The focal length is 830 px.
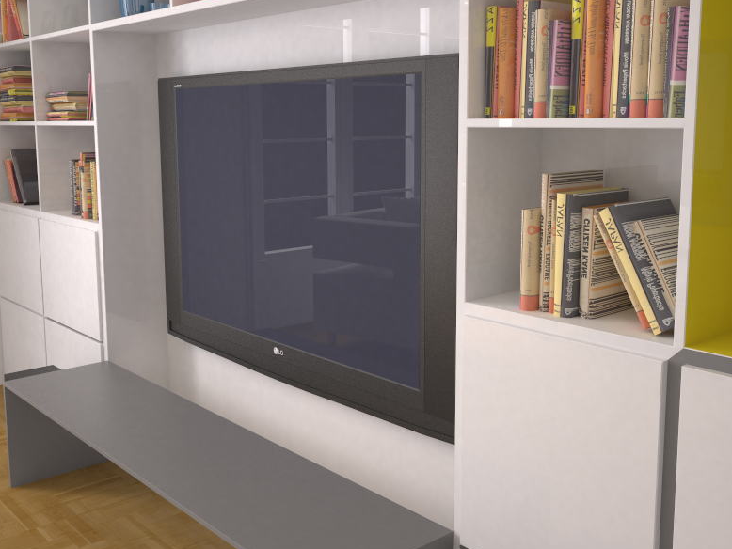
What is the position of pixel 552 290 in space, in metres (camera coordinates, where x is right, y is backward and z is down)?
(0.41, -1.85, 0.04)

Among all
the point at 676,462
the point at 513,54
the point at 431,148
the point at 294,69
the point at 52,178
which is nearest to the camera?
the point at 676,462

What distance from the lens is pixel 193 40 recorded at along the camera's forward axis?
128 inches

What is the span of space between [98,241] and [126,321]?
37 centimetres

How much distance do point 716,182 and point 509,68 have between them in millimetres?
531

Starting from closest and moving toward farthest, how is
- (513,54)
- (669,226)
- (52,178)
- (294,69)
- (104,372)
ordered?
1. (669,226)
2. (513,54)
3. (294,69)
4. (104,372)
5. (52,178)

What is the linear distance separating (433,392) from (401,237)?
45 cm

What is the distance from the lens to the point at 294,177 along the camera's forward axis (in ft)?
8.98

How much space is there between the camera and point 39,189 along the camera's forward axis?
12.8ft

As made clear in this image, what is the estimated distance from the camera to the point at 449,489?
2498 mm

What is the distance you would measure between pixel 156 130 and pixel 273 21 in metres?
0.94

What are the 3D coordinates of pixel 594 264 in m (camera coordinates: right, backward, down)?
(0.48, -1.78, -0.02)

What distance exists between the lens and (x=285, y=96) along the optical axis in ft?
8.93

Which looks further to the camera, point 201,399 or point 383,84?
point 201,399

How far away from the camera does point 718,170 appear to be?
158cm

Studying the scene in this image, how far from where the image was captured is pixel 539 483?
6.07 feet

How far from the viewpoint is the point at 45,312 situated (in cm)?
401

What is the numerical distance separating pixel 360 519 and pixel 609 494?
0.69 metres

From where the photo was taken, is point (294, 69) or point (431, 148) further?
point (294, 69)

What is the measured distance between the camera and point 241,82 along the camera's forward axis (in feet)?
9.51

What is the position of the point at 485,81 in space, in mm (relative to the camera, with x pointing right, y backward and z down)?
(276, -1907, -445)

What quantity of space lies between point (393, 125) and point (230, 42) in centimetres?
101

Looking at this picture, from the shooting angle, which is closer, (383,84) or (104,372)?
(383,84)
